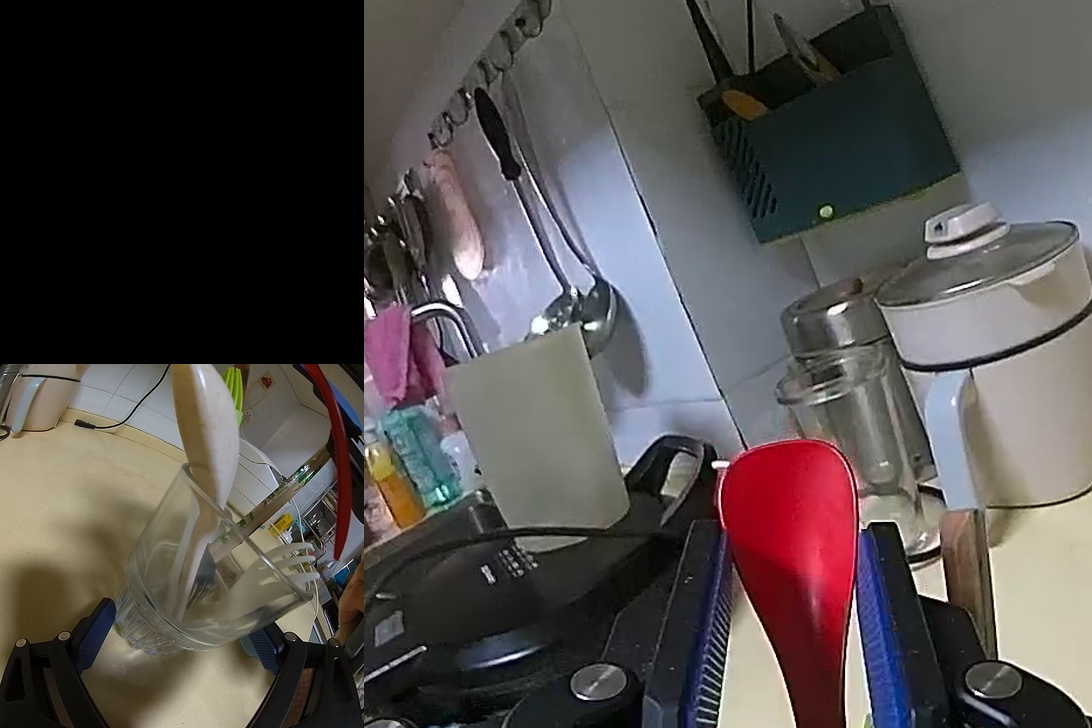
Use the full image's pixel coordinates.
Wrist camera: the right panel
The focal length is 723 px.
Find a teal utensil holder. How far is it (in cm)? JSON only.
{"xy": [842, 149], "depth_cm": 60.7}
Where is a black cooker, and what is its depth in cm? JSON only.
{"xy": [493, 607], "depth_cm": 47.7}
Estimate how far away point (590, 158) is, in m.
0.69
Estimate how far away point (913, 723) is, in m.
0.07
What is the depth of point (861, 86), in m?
0.57
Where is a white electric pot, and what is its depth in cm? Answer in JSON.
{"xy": [1019, 383], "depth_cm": 48.3}
